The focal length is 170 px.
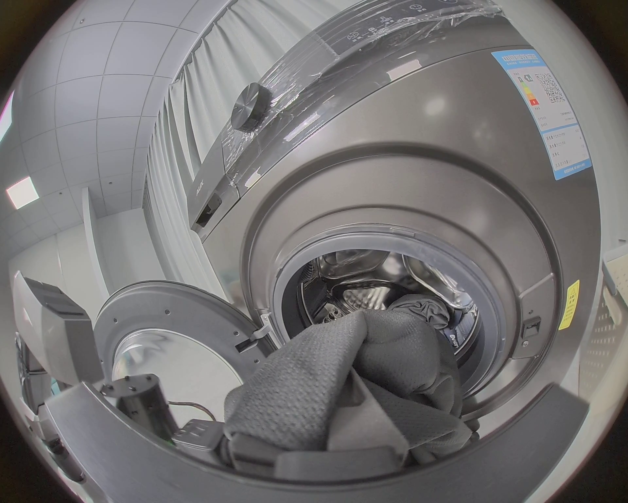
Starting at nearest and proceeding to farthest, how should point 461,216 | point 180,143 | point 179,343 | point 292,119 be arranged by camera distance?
point 461,216 < point 292,119 < point 179,343 < point 180,143

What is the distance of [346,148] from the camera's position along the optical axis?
0.13 meters

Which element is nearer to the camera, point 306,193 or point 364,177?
point 364,177

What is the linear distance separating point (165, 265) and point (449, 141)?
275.8cm

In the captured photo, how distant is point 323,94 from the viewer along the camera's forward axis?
0.386ft

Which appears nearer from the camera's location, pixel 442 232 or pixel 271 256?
pixel 442 232

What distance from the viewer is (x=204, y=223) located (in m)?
0.30

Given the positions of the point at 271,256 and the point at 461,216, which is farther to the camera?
the point at 271,256

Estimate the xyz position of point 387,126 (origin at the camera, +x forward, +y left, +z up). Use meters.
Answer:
(0.109, -0.057, 0.098)

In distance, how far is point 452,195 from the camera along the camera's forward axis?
107mm

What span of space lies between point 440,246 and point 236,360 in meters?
0.35

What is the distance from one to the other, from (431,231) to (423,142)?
0.236 ft

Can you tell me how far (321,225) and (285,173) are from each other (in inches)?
2.69

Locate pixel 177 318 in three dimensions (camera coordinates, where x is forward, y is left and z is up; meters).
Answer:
(0.234, 0.239, -0.118)

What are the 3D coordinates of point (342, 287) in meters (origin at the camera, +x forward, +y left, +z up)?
(0.566, -0.095, -0.121)

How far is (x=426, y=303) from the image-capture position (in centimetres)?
33.0

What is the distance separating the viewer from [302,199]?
17.8cm

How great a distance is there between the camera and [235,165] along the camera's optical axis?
198 mm

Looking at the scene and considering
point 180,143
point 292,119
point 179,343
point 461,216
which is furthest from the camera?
point 180,143

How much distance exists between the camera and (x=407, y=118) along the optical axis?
99 mm

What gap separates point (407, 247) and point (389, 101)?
0.12m

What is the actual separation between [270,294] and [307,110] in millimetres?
245

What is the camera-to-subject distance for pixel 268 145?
0.16 m
